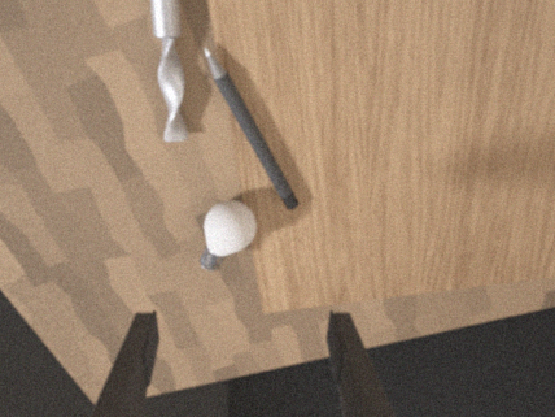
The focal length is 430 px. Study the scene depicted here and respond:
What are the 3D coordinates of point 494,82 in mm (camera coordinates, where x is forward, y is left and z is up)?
(206, -100, 58)

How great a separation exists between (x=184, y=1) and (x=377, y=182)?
12.8cm

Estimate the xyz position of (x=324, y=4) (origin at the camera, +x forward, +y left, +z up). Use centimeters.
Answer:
(18.1, -2.0, 8.5)

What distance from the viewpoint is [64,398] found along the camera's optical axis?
126.5cm

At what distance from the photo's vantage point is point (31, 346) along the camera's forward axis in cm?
113.8

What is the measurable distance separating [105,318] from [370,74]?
21.1cm

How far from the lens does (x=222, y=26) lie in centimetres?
18.1

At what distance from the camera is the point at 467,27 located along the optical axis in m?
0.192

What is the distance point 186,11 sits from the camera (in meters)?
0.177

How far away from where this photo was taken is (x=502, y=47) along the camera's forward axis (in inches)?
7.79

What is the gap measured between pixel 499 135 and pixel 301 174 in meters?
0.099

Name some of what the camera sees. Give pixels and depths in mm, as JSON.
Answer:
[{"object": "bulb", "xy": [226, 233], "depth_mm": 208}, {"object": "pen", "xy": [252, 133], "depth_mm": 201}]

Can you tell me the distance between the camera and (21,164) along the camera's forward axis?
8.15 inches

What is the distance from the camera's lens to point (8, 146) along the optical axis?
201 millimetres

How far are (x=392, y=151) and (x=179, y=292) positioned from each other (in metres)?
0.148
